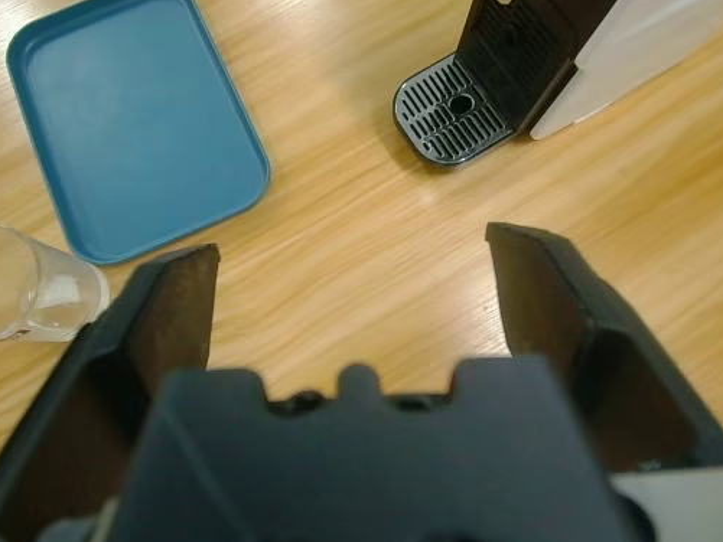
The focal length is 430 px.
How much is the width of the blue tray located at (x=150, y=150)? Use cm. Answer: It measures about 17.2 centimeters.
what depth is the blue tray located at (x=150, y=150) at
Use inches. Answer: The camera is 14.2 inches from the blue tray located at (x=150, y=150).
